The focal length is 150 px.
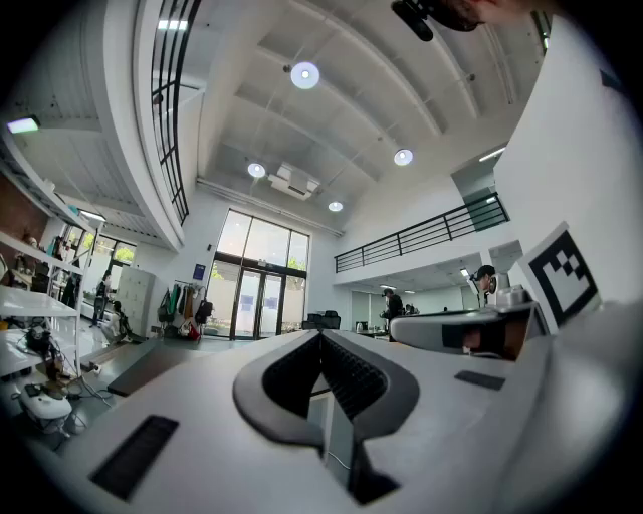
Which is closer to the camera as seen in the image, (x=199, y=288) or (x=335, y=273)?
(x=199, y=288)

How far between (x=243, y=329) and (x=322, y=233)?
17.040 ft

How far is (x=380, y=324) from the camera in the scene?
8.010 m

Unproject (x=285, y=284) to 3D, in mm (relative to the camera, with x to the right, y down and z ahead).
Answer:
(-1358, 1094, 5790)

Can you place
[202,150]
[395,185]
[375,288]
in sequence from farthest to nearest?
[375,288] > [395,185] > [202,150]

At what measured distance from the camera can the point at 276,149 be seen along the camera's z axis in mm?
4446

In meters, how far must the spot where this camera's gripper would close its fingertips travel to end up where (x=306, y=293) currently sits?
6.107

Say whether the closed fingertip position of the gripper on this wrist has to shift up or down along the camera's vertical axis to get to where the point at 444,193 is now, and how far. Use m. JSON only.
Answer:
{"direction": "up", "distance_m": 1.967}

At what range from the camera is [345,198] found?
21.942 ft

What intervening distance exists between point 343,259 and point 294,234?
2.439m

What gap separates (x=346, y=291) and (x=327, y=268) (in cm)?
151.8

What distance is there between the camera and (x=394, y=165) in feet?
16.555

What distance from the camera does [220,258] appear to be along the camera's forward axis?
4.524 m

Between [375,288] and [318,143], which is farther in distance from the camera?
[375,288]

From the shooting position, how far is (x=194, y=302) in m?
3.394

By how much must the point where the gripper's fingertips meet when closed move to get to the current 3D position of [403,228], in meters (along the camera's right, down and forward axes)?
(2.735, -0.994, 4.547)

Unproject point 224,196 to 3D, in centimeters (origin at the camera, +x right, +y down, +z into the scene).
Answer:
(-337.2, -212.4, 462.9)

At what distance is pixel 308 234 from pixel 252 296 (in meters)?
3.573

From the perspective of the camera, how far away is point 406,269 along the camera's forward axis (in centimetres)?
422.8

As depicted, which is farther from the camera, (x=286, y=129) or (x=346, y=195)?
(x=346, y=195)

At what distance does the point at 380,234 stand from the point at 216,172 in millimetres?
6571

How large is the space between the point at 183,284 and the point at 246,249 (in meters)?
2.396

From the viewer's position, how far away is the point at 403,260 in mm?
4379

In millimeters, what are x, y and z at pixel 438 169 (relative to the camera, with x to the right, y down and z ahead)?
(3828, -2853, 3819)

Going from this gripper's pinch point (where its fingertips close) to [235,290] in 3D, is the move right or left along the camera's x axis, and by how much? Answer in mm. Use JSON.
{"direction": "left", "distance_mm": 2838}

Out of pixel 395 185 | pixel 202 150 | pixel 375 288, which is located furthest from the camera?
pixel 375 288

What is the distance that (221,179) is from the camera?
185.00 inches
